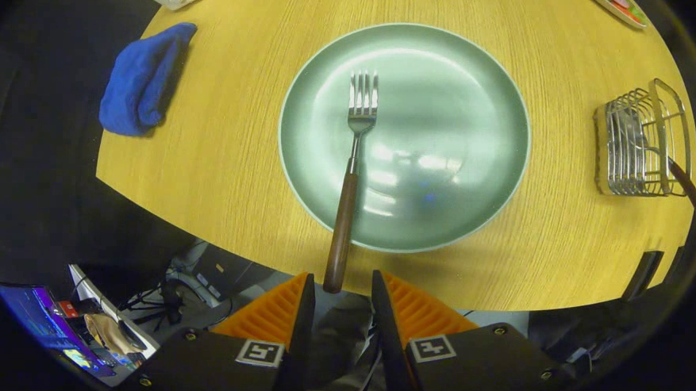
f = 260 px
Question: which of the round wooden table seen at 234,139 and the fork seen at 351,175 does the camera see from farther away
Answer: The round wooden table.

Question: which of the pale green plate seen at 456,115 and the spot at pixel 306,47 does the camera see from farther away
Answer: The spot at pixel 306,47.

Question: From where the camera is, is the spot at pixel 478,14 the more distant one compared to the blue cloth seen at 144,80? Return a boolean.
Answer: False

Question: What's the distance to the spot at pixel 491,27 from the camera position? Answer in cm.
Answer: Approximately 18.3 cm.

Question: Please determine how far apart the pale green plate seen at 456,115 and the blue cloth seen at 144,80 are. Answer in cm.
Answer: Approximately 36.1 cm.

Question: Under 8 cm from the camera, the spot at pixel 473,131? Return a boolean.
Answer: False

